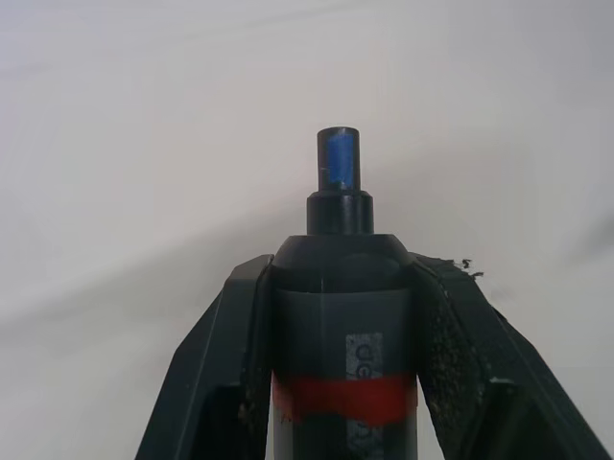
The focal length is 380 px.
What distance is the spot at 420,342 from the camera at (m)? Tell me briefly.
In this image, the depth of the spot at 420,342 is roughly 0.082 metres.
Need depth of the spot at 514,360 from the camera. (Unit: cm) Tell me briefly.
The camera sees the spot at 514,360 at a depth of 6.1 centimetres.
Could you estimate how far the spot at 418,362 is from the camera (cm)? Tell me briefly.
Looking through the camera, the spot at 418,362 is about 8.3 centimetres away.
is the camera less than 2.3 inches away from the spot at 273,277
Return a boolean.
false
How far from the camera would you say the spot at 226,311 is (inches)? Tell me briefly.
The spot at 226,311 appears at a camera distance of 2.8 inches.
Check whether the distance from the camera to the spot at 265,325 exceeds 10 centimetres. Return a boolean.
false
